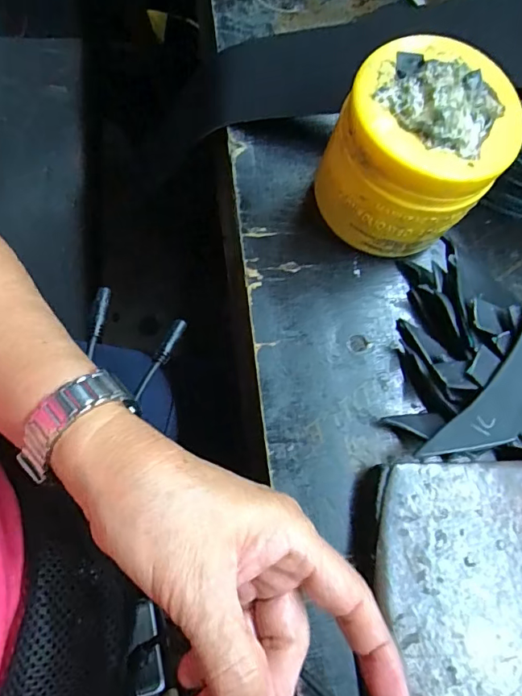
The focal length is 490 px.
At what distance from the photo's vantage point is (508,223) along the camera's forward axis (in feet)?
1.14

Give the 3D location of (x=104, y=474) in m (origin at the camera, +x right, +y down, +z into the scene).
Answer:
(-0.060, 0.048, 0.189)

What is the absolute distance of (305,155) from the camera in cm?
33.9

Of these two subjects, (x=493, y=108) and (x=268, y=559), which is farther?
(x=493, y=108)

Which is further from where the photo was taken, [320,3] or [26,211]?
[26,211]

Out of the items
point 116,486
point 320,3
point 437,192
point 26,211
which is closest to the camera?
point 116,486

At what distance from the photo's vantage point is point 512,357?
0.930 ft

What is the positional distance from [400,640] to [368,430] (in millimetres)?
107

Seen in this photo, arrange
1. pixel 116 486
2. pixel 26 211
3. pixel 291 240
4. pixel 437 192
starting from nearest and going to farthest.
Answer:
pixel 116 486
pixel 437 192
pixel 291 240
pixel 26 211

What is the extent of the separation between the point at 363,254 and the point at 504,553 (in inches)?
7.52

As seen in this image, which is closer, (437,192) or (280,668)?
(280,668)

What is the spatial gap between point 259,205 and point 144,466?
0.20 m

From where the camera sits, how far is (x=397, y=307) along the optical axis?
12.64 inches

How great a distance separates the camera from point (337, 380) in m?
0.30

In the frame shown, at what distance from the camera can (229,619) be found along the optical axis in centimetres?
17.5

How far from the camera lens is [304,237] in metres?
0.32

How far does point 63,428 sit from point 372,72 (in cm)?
23.2

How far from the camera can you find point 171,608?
17.3 centimetres

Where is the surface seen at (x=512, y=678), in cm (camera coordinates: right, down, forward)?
(12.6, 16.5, 25.3)

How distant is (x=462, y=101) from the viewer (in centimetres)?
24.5

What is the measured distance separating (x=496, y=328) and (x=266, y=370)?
13.9 centimetres

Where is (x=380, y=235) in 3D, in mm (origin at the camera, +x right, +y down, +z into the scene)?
(72, -68, 291)

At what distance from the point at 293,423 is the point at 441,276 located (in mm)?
133
